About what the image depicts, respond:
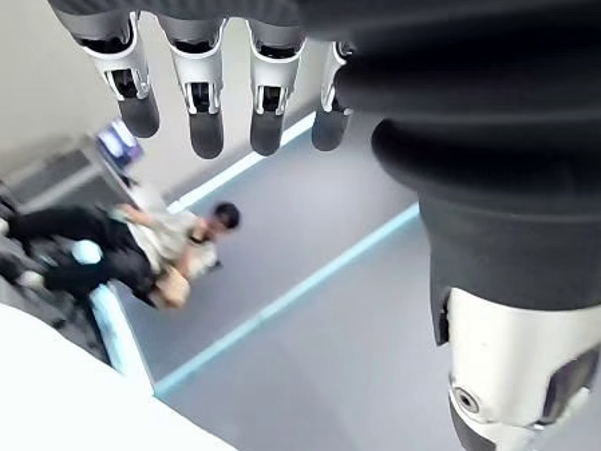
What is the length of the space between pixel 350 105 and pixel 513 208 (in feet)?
0.11

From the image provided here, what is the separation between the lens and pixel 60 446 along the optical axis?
25.3 cm

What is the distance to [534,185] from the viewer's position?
2.48 inches

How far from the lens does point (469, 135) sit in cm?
7.0

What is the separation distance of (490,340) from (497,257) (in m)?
0.03

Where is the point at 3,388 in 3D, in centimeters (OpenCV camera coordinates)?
(-17.8, 9.8, 24.5)

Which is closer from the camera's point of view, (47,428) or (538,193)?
(538,193)

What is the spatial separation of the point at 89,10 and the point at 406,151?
7.7cm

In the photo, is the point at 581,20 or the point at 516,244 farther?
the point at 516,244

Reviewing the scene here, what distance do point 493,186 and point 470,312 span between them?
0.04 meters

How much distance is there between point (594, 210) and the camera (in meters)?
0.06

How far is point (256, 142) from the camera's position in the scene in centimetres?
20.0

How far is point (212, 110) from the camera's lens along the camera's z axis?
0.18 meters

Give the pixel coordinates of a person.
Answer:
(137, 245)

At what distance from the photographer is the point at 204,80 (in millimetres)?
162

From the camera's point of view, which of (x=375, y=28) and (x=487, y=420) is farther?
(x=487, y=420)

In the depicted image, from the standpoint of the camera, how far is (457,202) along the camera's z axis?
0.07m

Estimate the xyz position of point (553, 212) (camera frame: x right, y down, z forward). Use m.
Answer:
(0.039, -0.002, 0.064)
